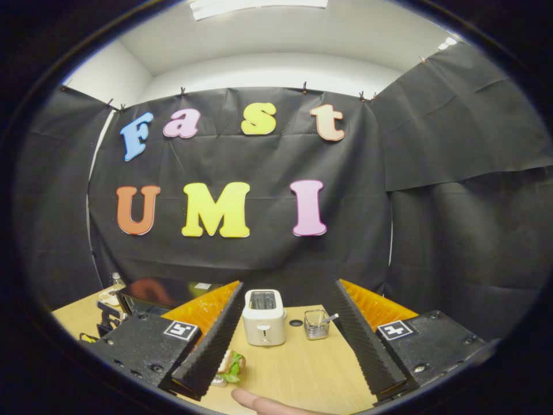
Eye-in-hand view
Tell me how far into the scene the surface at (382,83) sits, measured from the camera. -> 110.2 cm.
Along the viewing direction, how far away is the toaster at (264,325)? -> That's 45.6 cm.
What's the camera's distance to the surface at (264,156)? -> The surface at (264,156) sits about 94.2 cm away.
Let me know the depth of the surface at (260,150). -> 94.0 cm, roughly.
Report the depth value at the surface at (307,135). -> The camera is 95.8 cm from the surface at (307,135).
how far away is the surface at (418,166) from the camera in this shot -> Its depth is about 68.1 cm.
